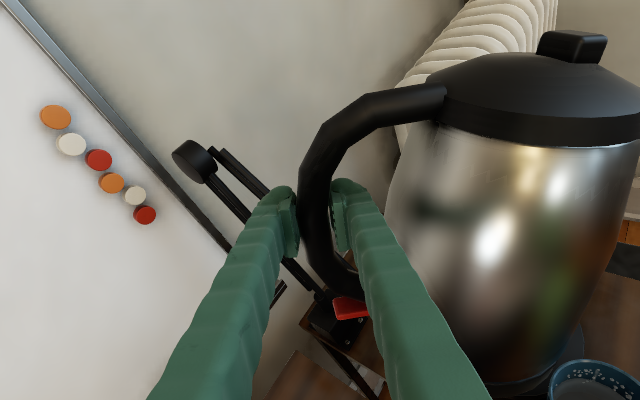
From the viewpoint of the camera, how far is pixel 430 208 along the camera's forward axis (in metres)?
0.199

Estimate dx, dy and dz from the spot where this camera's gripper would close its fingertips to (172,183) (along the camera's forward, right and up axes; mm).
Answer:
(200, -191, 30)

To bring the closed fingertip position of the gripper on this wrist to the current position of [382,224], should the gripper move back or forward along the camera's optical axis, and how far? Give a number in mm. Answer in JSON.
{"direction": "back", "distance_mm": 71}

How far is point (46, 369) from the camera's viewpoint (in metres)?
0.376

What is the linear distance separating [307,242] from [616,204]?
173 millimetres

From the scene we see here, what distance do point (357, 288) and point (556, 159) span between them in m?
0.156

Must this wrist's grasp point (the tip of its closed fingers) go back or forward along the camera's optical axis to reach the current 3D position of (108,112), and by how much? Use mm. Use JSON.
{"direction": "forward", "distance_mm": 130}

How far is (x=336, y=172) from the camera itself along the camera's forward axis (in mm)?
727

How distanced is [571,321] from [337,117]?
0.641ft

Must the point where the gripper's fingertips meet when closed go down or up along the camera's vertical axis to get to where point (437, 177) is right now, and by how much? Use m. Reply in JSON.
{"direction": "up", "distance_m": 0.022}

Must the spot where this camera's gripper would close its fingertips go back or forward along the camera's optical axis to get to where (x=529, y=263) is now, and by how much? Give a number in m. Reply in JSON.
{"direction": "back", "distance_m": 0.055}

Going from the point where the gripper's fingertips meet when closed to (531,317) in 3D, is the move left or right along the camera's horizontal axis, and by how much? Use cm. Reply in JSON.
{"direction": "right", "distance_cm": 13.0}

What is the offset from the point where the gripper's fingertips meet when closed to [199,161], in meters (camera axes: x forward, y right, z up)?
(0.123, -0.127, 0.050)

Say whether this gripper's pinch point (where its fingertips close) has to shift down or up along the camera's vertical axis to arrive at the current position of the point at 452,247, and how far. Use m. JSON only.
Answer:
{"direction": "down", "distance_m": 0.019}

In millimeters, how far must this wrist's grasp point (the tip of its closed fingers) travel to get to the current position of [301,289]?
522

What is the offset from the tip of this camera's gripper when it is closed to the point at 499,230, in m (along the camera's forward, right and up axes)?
(-0.057, 0.100, -0.008)

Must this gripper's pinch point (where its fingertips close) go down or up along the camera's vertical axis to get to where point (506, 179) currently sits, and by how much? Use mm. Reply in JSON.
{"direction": "up", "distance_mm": 19}

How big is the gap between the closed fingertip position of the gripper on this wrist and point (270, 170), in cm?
36.4

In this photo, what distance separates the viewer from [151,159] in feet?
1.338

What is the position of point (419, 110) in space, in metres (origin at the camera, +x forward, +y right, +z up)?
(0.181, 0.055, 0.049)
